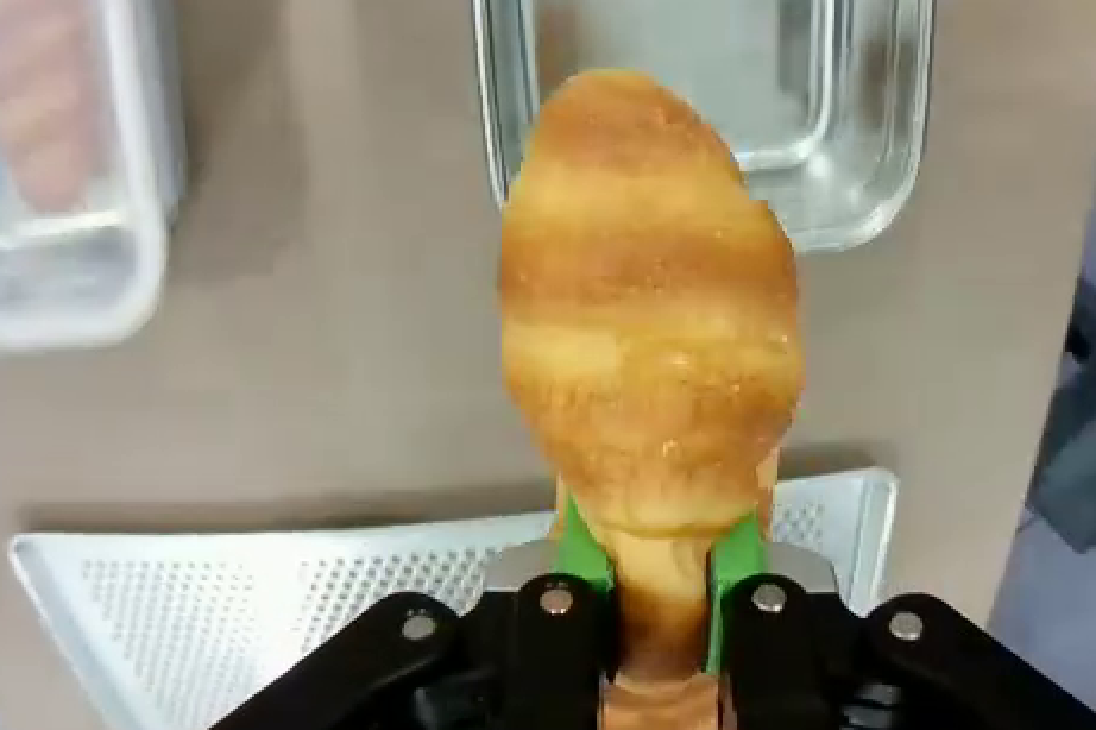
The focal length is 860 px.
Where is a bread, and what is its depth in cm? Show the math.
Pixel: (650, 338)
Endpoints: (534, 432), (792, 412)
Size in pixels = √((792 - 534)² + (432 - 412)²) = 259 px
True size ≈ 3.5 cm
Distance from the camera = focal length × true size / size in pixels = 860 × 3.5 / 259 = 11.6 cm
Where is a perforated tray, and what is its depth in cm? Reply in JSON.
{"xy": [169, 624], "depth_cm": 33.6}
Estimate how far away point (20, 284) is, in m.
0.229
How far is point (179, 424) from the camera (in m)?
0.300
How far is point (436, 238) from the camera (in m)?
0.291
